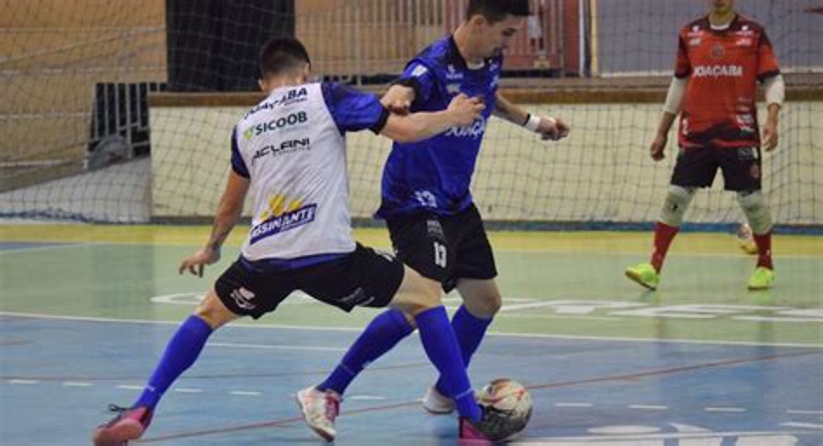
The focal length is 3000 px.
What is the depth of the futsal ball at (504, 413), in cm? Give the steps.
Endpoints: (504, 377), (504, 440)
Real size ≈ 26.3 cm
Size in the image = 440 − 377 = 63 px
Depth = focal length × real size / size in the image = 3000 × 26.3 / 63 = 1252.4 cm
